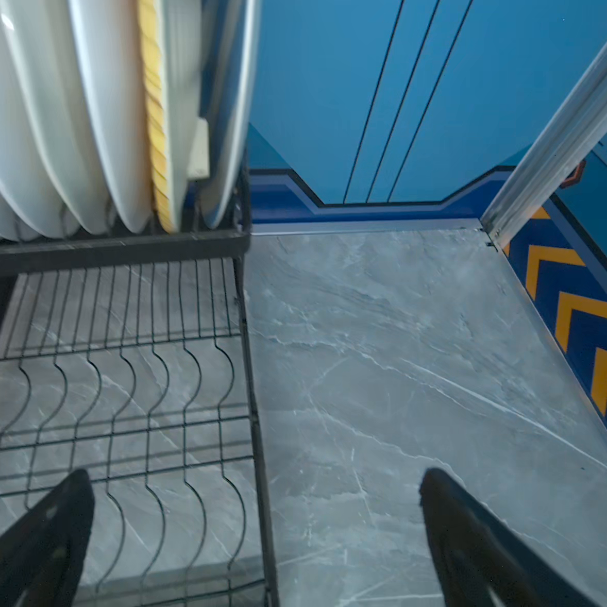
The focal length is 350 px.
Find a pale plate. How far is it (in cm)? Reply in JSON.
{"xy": [105, 17], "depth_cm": 12.2}
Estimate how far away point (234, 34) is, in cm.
13.4
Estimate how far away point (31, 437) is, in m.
0.361
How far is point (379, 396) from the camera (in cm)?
40.2
